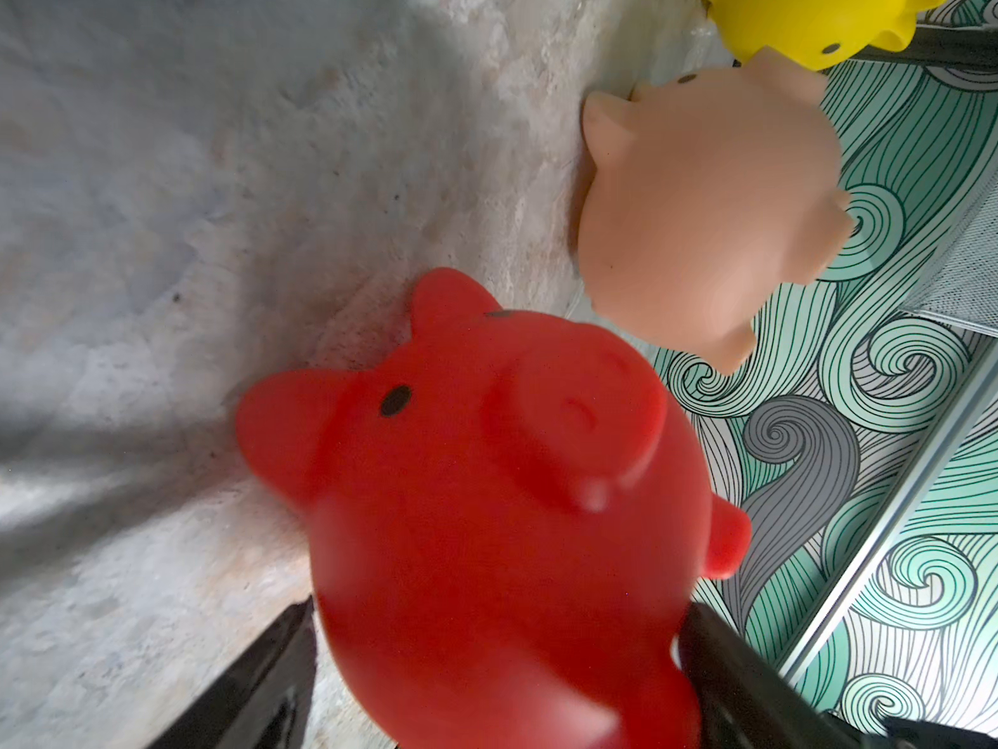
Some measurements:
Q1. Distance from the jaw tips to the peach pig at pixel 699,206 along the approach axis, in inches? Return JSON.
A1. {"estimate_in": 4.5}

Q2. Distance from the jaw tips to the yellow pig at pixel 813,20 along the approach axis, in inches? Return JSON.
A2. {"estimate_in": 8.1}

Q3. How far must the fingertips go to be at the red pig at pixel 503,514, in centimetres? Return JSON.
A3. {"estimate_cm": 3.4}

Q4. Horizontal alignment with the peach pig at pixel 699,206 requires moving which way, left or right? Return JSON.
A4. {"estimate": "right"}

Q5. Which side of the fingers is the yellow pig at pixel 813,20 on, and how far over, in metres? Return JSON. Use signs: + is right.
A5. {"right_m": 0.164}

